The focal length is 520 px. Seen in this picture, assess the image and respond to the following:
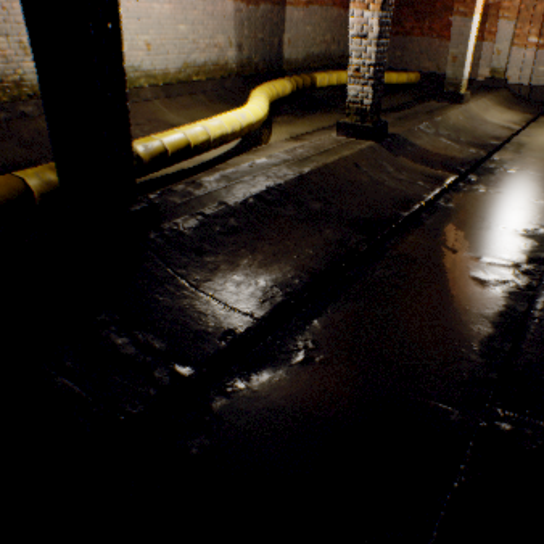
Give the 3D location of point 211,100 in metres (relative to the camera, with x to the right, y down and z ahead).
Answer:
(-1.28, -3.79, 11.60)

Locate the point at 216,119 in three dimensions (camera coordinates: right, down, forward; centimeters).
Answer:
(-79, -226, 778)

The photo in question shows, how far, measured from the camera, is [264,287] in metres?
4.40

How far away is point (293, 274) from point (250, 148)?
16.9 ft

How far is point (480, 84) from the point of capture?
50.4 feet

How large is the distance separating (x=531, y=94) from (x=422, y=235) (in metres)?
12.2

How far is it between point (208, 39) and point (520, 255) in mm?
8973

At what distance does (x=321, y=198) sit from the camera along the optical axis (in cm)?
604

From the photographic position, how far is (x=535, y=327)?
3830mm

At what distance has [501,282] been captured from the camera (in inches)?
188

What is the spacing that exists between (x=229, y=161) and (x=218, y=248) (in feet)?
11.6

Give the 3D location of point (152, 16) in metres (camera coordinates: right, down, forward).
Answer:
(-2.25, -4.92, 10.27)

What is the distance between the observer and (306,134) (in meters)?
9.87

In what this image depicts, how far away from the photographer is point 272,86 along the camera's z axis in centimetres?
1151

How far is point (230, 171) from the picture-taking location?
6.27 meters

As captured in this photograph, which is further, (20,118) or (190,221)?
(20,118)

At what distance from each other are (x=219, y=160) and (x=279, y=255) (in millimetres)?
3615

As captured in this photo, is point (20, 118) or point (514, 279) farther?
point (20, 118)

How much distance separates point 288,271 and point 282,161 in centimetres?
250

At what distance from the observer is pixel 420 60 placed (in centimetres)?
1696
